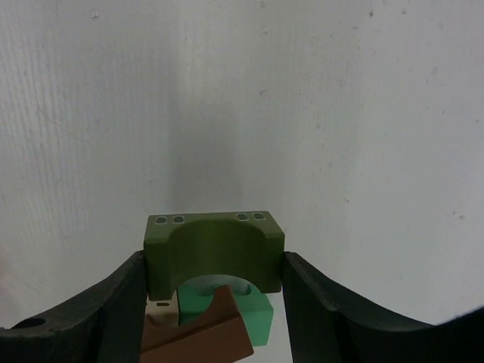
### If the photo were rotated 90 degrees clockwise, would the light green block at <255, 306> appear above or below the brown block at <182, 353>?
Below.

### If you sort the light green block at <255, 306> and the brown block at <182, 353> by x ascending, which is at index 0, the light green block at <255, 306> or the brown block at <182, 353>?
The brown block.

